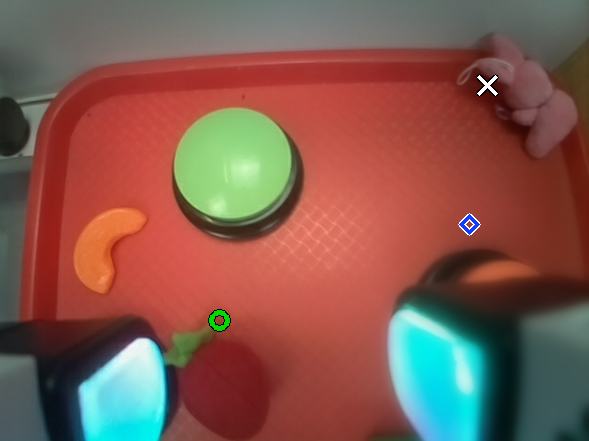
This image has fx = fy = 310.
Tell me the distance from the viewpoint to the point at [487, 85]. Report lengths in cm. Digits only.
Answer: 23.2
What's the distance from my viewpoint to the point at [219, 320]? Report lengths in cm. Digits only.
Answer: 19.4
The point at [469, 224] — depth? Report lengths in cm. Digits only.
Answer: 21.2
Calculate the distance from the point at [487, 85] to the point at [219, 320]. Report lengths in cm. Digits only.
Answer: 26.2
